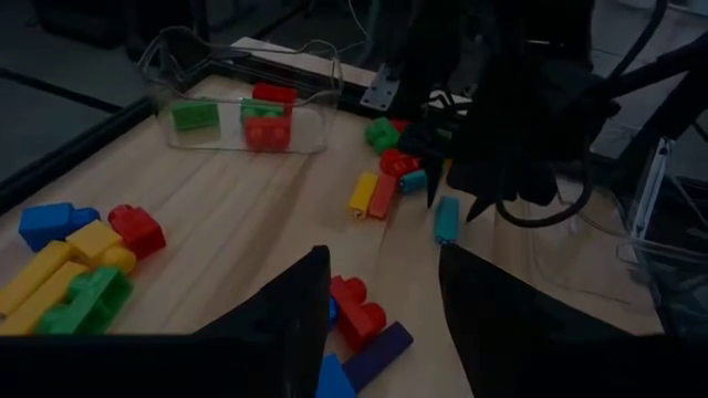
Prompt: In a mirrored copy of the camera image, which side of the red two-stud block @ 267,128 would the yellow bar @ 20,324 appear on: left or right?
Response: right

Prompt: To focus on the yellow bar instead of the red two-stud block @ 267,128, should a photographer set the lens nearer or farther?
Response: nearer

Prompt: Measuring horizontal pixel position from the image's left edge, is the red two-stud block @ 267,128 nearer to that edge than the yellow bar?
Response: no

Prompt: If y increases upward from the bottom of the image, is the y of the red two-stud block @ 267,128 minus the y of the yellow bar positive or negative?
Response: positive

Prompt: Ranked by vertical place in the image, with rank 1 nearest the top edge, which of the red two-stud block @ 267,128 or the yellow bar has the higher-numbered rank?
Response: the yellow bar

